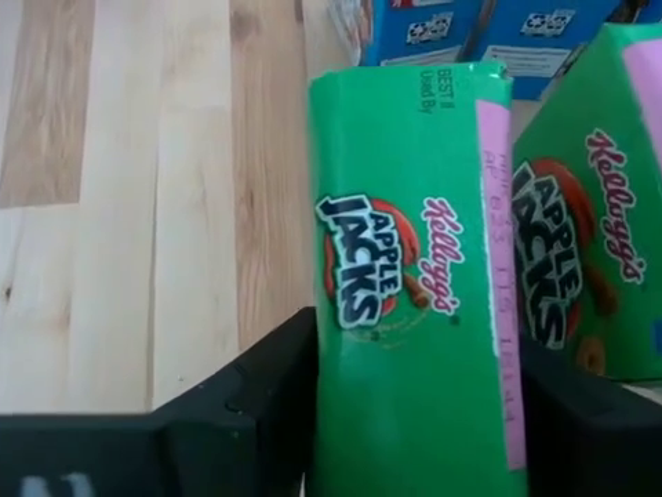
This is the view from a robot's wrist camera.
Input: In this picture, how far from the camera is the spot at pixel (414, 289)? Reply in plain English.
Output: I'd say 6.8 cm.
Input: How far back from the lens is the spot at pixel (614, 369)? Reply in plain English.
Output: Around 8.9 cm.
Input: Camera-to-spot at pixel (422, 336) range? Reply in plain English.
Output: Approximately 6.7 cm.
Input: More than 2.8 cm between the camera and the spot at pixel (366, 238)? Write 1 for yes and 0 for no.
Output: 1
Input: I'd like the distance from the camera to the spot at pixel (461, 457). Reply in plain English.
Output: That's 6.3 cm.
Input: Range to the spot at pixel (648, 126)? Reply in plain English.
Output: 8.1 cm.
